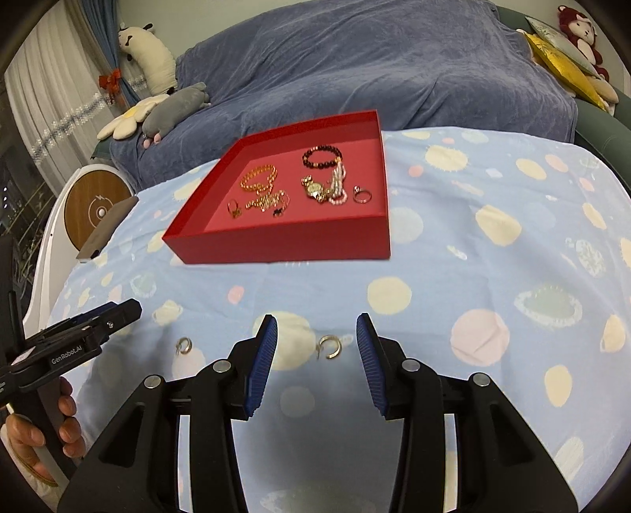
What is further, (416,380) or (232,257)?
(232,257)

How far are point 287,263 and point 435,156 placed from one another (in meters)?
0.243

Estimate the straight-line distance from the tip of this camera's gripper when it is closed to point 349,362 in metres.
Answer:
0.050

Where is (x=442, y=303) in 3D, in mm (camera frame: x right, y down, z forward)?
(95, 36, 163)

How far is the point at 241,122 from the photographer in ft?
2.574

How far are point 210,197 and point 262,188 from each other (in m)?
0.076

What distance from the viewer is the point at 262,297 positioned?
0.210 metres

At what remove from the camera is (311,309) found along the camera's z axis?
0.190 metres

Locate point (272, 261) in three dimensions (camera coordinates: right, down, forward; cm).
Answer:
(-4.1, 0.5, 22.9)

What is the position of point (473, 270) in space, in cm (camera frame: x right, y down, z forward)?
(13.0, 1.2, 17.0)

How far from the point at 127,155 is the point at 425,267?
1434mm

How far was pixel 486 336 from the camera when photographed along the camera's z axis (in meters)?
0.135

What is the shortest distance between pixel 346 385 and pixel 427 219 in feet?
0.550

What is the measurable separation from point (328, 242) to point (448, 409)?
150 mm

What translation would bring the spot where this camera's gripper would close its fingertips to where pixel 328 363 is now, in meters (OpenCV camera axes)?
(0.008, 0.038, 0.029)

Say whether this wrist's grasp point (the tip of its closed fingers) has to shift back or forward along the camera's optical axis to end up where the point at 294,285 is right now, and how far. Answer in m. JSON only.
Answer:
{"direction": "forward", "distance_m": 0.081}

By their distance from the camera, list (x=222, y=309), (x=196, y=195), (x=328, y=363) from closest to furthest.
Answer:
1. (x=328, y=363)
2. (x=222, y=309)
3. (x=196, y=195)

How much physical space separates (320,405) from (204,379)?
0.101 meters

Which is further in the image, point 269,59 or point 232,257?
point 269,59

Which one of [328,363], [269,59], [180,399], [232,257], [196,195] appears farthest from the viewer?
[269,59]

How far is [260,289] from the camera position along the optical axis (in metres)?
0.216

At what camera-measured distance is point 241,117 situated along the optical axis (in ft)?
2.571

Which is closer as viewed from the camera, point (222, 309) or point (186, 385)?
point (186, 385)

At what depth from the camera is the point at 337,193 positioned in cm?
26.1

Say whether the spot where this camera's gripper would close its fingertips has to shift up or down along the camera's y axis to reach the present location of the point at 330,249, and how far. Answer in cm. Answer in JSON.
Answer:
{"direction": "up", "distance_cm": 4.2}

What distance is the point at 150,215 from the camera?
1.277 feet

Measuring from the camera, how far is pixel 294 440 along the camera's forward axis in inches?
4.97
